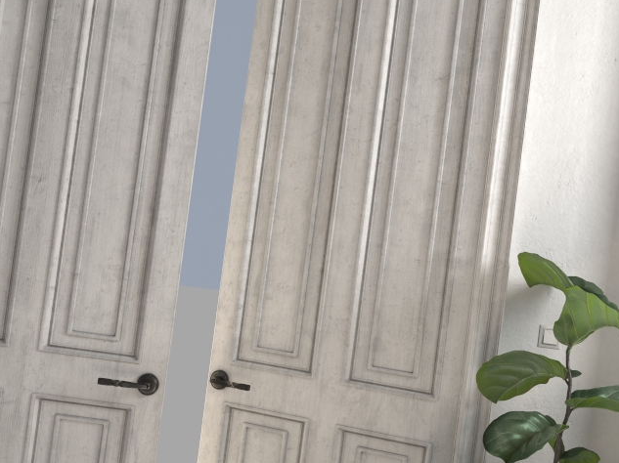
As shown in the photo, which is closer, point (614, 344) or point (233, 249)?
point (614, 344)

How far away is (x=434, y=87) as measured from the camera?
3334 mm

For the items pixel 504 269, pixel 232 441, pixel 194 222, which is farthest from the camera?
pixel 194 222

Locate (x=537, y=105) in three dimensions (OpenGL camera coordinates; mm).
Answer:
(833, 463, -3214)

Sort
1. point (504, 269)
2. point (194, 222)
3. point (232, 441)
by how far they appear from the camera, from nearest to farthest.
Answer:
point (504, 269) < point (232, 441) < point (194, 222)

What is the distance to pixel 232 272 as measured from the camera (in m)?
3.56

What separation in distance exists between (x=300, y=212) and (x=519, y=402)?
1111 mm

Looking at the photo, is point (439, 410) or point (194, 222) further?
point (194, 222)

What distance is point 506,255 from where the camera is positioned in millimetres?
3149

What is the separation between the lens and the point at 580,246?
3193mm

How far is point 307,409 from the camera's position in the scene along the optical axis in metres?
3.38

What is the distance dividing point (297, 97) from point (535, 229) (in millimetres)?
1083

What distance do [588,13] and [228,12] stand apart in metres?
40.6

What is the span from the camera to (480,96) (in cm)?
325

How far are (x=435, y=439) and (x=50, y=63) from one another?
1988 mm

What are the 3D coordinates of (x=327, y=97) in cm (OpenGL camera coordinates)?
(7, 54, -349)

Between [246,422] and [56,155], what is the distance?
51.0 inches

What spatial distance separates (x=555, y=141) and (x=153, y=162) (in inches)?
58.4

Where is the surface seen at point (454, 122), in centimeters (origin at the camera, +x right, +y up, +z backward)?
(54, 41, -329)

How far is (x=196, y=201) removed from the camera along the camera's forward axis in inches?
1752

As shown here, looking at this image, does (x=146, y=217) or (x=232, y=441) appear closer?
(x=146, y=217)

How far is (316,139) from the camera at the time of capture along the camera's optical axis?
11.5 ft

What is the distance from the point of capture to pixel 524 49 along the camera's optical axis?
10.5 feet
